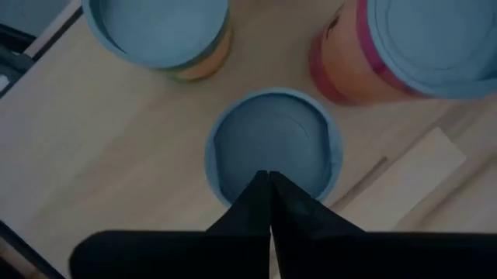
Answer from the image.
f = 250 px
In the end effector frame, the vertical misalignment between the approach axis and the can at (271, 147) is 0.01 m up.
